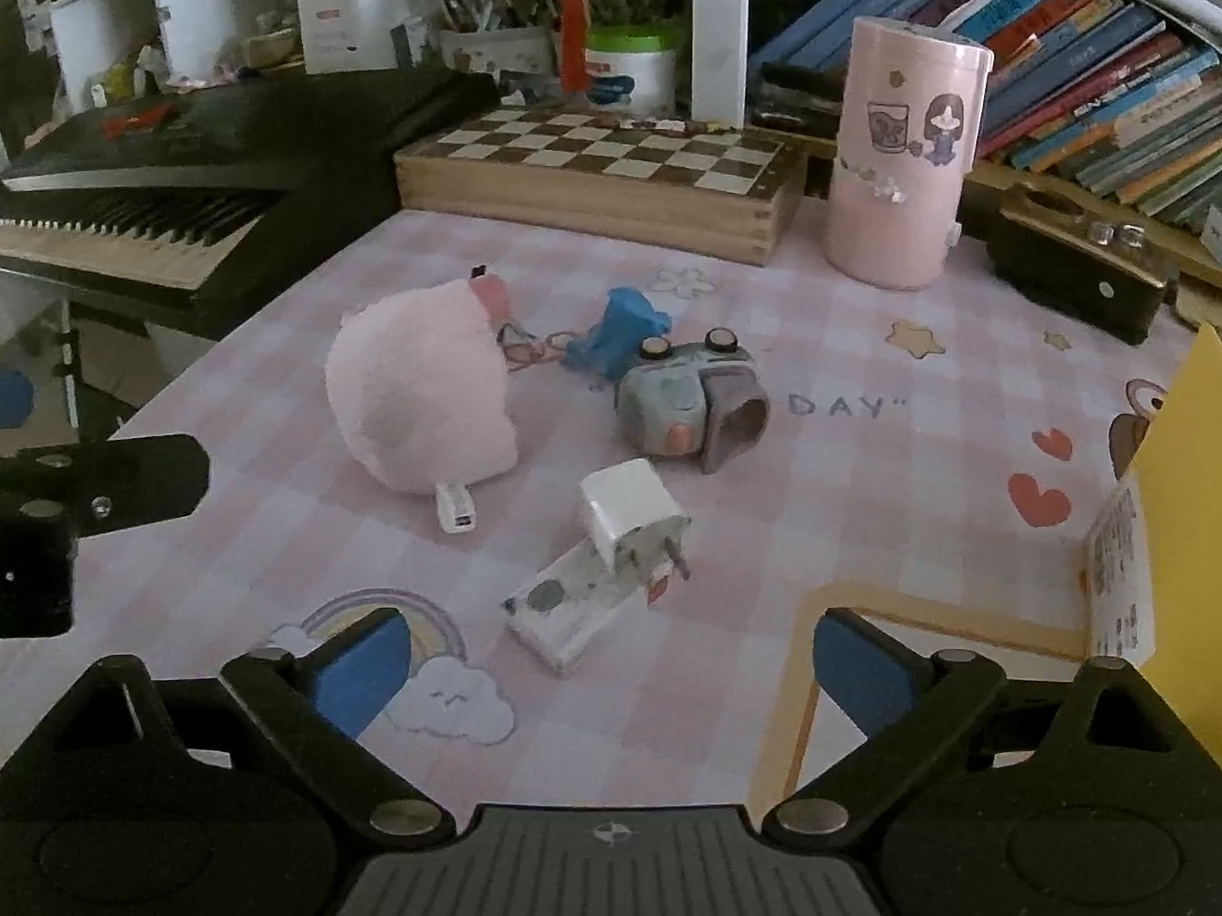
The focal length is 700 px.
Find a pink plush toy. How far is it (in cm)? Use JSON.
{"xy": [419, 391], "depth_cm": 24.6}
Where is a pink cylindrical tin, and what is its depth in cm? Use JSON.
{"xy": [900, 160], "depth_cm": 34.9}
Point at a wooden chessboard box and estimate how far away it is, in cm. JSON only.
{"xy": [595, 173], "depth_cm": 42.3}
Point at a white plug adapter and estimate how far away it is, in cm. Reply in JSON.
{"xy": [633, 517], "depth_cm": 22.1}
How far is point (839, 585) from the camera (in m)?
0.246
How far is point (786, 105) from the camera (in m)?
0.511
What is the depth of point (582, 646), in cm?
23.0
